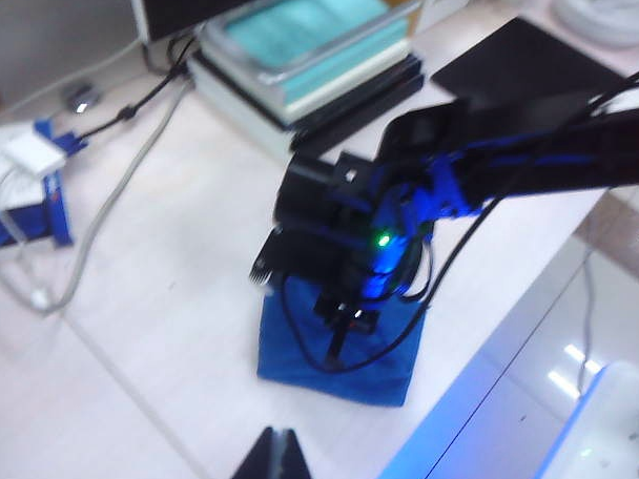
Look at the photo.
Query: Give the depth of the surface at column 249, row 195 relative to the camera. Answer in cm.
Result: approximately 62 centimetres
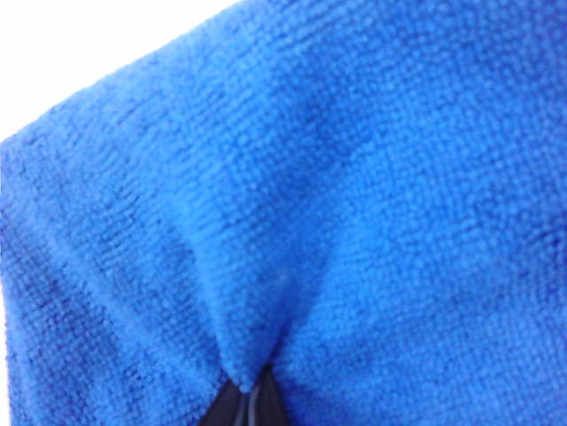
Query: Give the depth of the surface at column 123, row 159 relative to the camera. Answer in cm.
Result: approximately 9 centimetres
